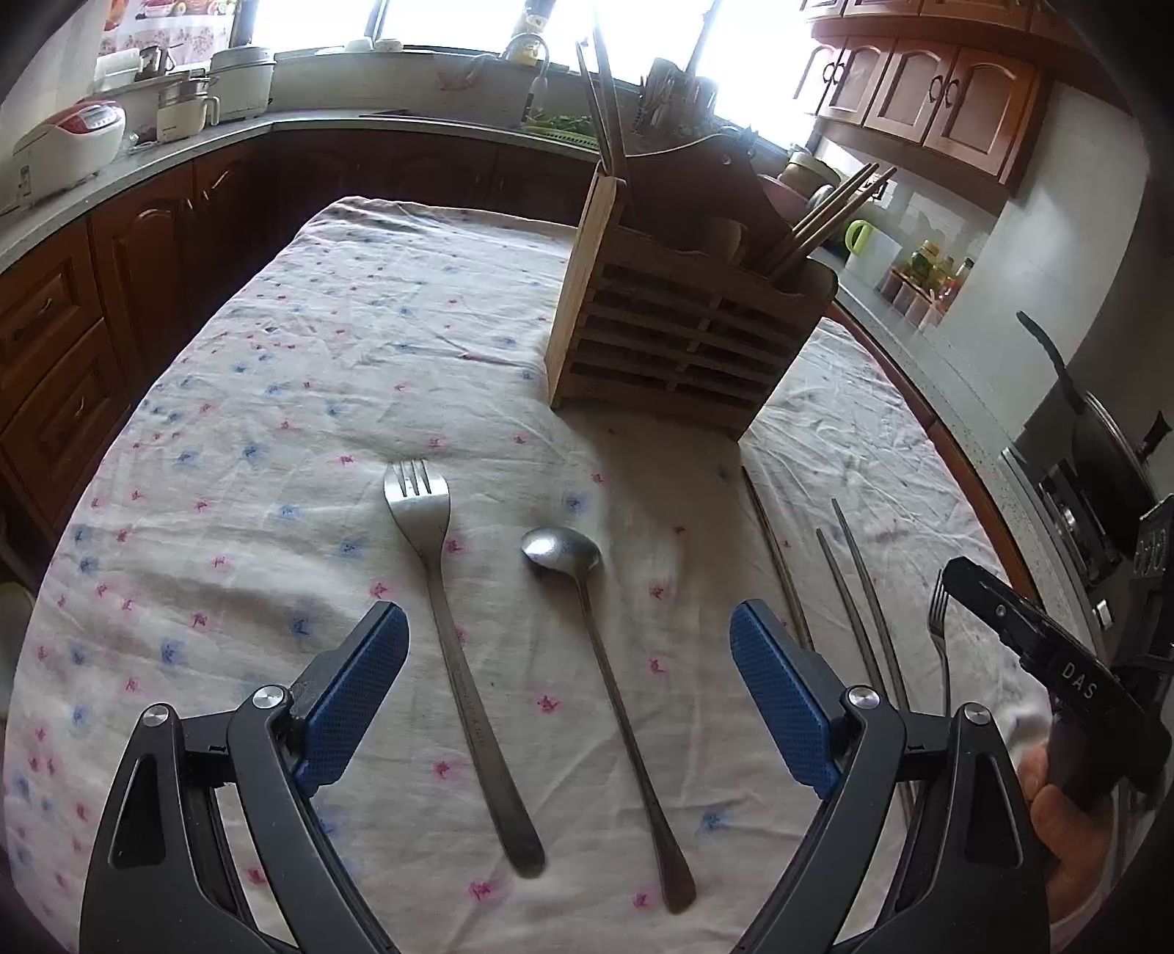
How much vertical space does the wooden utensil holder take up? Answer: ~12.2 centimeters
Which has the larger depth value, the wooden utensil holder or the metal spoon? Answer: the wooden utensil holder
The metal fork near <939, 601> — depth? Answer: ~25.0 centimeters
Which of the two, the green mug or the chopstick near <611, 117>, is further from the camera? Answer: the green mug
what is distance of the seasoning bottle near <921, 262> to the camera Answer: ~88.8 centimeters
